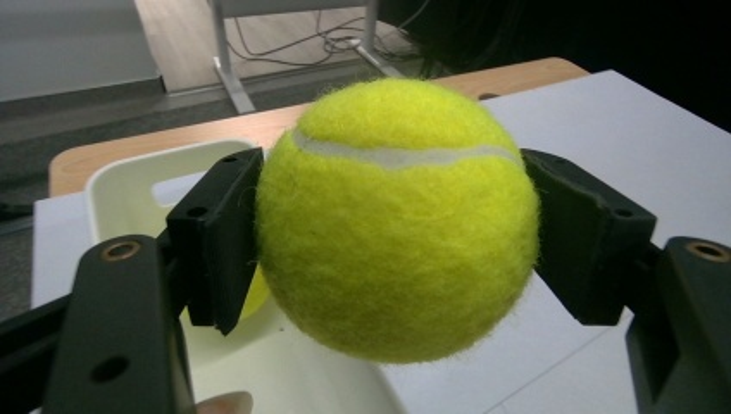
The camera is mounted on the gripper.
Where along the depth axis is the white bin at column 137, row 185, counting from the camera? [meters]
approximately 0.243 meters

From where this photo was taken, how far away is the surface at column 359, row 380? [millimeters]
approximately 183 millimeters

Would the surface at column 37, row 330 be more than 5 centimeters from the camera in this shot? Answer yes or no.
yes

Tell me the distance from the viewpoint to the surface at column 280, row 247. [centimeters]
approximately 6.9 centimeters

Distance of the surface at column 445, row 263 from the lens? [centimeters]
approximately 6.2 centimeters

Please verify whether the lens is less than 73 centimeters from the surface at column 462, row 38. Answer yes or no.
no

